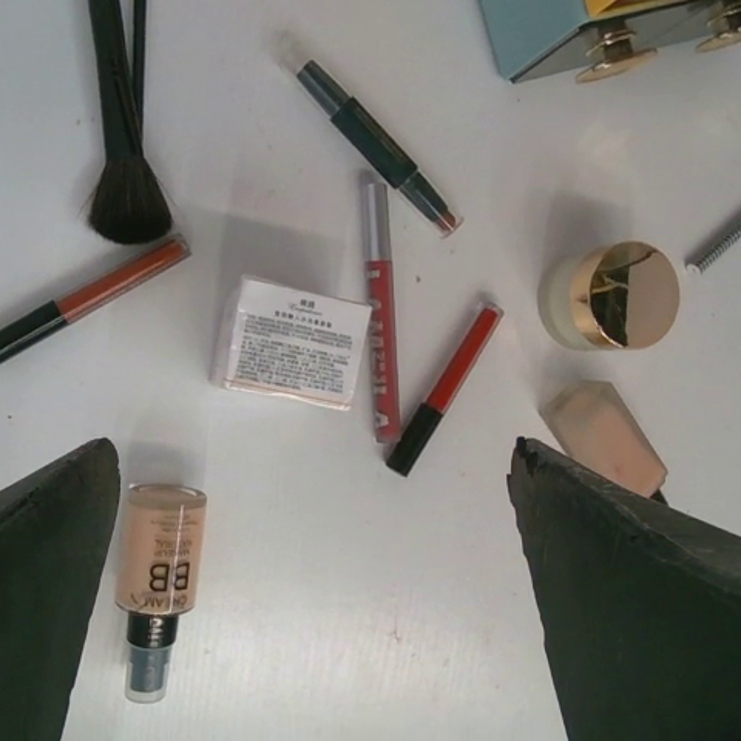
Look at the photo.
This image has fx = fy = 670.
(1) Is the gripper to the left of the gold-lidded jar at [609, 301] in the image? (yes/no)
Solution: yes
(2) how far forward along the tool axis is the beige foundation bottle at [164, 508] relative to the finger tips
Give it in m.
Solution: 0.059 m
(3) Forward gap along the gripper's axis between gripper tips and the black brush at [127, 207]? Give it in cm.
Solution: 16.7 cm
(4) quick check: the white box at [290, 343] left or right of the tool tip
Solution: left
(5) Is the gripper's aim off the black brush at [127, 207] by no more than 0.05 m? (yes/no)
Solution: no
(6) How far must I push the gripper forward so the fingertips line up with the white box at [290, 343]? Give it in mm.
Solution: 107 mm
